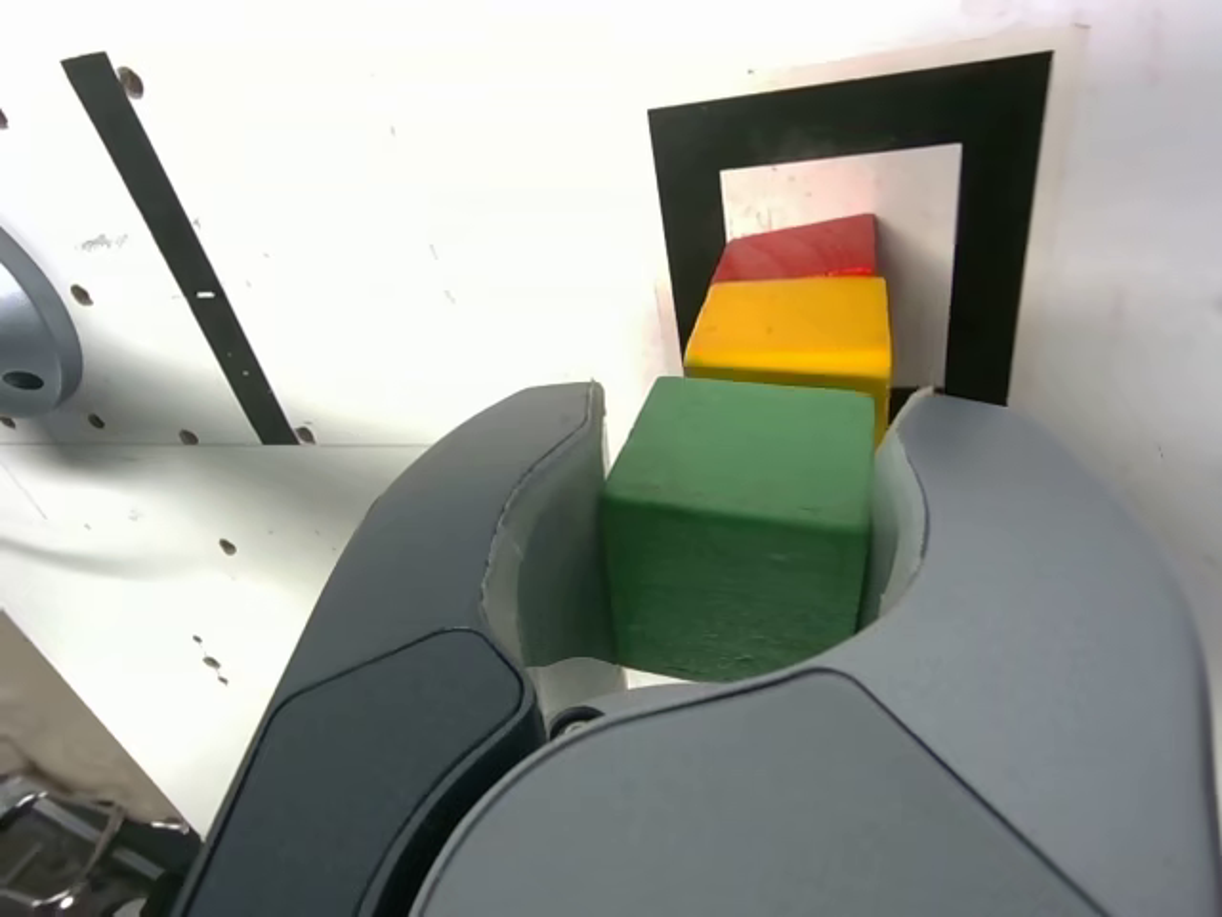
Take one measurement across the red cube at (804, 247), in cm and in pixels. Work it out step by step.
True size ≈ 4.0 cm
Edge pixels: (725, 251), (877, 244)
Apparent size = √((877 - 725)² + (251 - 244)²) = 152 px
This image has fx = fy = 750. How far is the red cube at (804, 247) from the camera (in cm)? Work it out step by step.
Depth = focal length × true size / apparent size = 750 × 4.0 / 152 = 19.7 cm
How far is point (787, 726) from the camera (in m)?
0.058
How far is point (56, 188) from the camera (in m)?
0.270
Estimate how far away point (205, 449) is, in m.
0.333
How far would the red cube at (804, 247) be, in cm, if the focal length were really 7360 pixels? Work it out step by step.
Depth = focal length × true size / apparent size = 7360 × 4.0 / 152 = 193.7 cm
